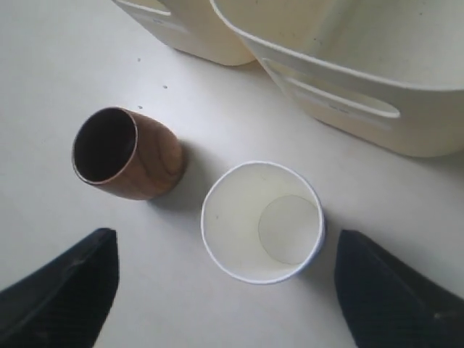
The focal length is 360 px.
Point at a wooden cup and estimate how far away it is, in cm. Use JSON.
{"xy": [109, 164], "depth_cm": 33.0}
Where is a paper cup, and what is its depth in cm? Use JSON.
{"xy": [263, 224], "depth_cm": 29.6}
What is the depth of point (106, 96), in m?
0.42
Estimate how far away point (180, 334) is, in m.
0.30
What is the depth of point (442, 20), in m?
0.28
